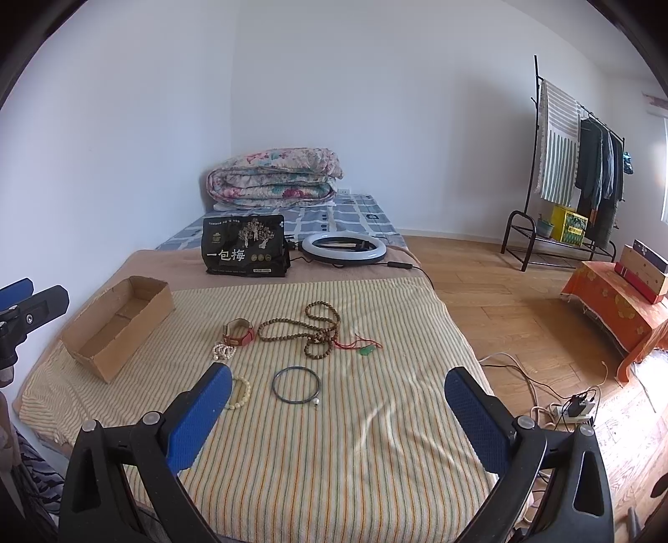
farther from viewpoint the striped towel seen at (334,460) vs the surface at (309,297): the surface at (309,297)
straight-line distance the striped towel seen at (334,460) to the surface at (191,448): 0.246 metres
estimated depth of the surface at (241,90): 1.312 metres
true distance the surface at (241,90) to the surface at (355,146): 0.929 metres
